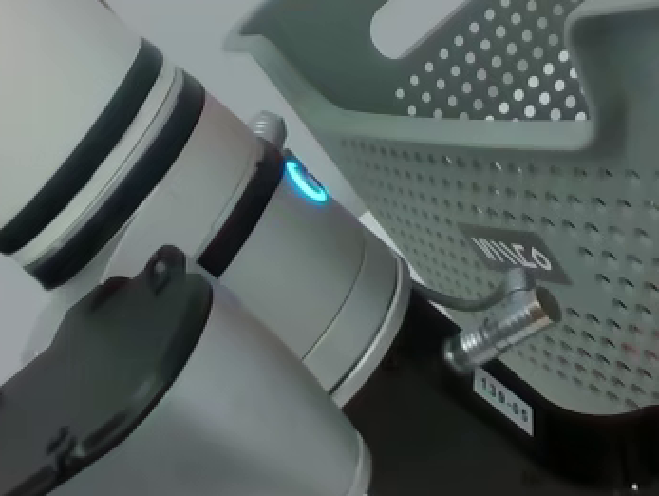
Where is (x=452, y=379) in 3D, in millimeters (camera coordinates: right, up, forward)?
(28, -30, 269)

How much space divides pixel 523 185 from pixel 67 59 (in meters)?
0.15

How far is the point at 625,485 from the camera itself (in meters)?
0.28

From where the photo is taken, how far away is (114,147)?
0.24 meters

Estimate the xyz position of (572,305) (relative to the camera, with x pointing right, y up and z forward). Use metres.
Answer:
(0.077, -0.018, 0.374)

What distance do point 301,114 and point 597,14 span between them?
0.22m

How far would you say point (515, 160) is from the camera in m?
0.33

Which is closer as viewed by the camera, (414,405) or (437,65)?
(414,405)

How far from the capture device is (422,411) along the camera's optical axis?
0.27m

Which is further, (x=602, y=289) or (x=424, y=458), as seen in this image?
(x=602, y=289)

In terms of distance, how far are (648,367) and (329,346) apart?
0.486ft

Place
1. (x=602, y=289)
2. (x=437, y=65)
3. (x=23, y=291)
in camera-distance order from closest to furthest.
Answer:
1. (x=602, y=289)
2. (x=437, y=65)
3. (x=23, y=291)

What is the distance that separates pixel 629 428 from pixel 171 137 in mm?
136

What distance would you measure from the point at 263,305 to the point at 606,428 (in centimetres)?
9.9

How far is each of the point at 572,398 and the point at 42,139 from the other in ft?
0.86

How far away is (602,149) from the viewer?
0.943 feet

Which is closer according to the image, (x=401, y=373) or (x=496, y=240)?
(x=401, y=373)

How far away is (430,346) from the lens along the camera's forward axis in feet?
0.88

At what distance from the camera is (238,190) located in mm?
250

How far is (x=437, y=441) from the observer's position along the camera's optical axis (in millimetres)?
274

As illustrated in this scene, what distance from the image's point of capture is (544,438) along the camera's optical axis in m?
0.28

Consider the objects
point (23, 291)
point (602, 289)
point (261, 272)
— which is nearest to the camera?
point (261, 272)

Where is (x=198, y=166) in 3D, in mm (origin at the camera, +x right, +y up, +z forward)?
(-28, 18, 247)
